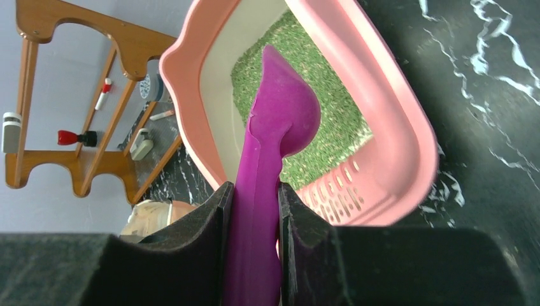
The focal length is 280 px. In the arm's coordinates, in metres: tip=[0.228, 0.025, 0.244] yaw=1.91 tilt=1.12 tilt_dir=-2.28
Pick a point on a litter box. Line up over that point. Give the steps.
Litter box: pixel (374, 188)
Spot straight below the gripper: (372, 177)
Error right in the image ~ 0.000 m
Error up in the image ~ -0.011 m
Image right, in the arm's axes = (cos(yaw), sin(yaw)) = (cos(1.91), sin(1.91)) = (-0.333, 0.943)
Image up, in the arm's axes = (-sin(yaw), cos(yaw)) = (-0.943, -0.333)
Move = error right * image right + error up * image up = 0.000 * (-0.333, 0.943) + (-0.011) * (-0.943, -0.333) = (0.010, 0.004) m
Target = tip + move = (0.228, 0.025) + (0.010, 0.004) = (0.238, 0.029) m
Length of the move = sqrt(0.010**2 + 0.004**2) = 0.011 m
Lined up to begin with (within 0.02 m)? 0.011 < 0.02, so yes
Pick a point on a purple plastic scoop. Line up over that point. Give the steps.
Purple plastic scoop: pixel (284, 120)
Spot straight below the gripper: (372, 177)
Error right in the image ~ -0.002 m
Error up in the image ~ 0.039 m
Image right, in the arm's axes = (cos(yaw), sin(yaw)) = (cos(1.91), sin(1.91)) = (-0.333, 0.943)
Image up, in the arm's axes = (-sin(yaw), cos(yaw)) = (-0.943, -0.333)
Move = error right * image right + error up * image up = -0.002 * (-0.333, 0.943) + 0.039 * (-0.943, -0.333) = (-0.036, -0.015) m
Target = tip + move = (0.228, 0.025) + (-0.036, -0.015) = (0.192, 0.010) m
Length of the move = sqrt((-0.036)**2 + (-0.015)**2) = 0.039 m
Lined up to begin with (within 0.02 m)? 0.039 >= 0.02, so no
